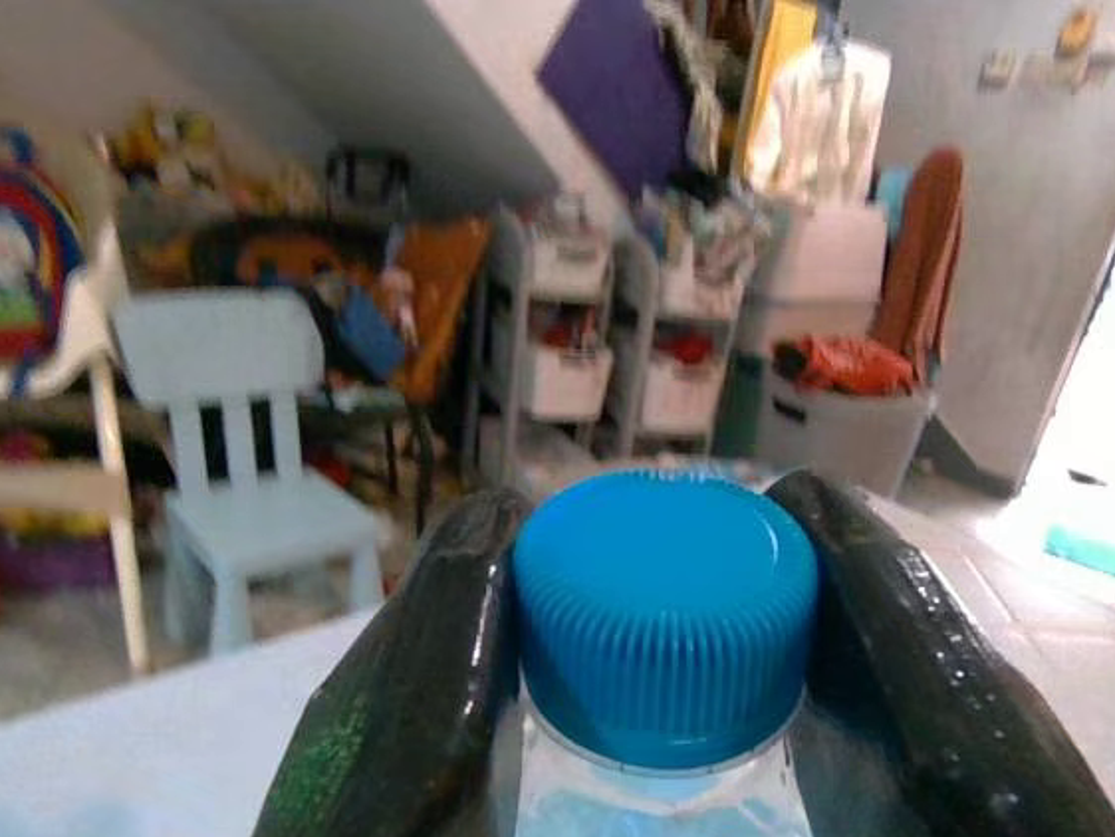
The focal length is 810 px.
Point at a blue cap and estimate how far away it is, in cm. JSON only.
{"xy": [667, 586], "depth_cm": 7.4}
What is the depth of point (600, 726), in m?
0.07
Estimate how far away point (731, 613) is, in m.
0.07
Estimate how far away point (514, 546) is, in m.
0.08
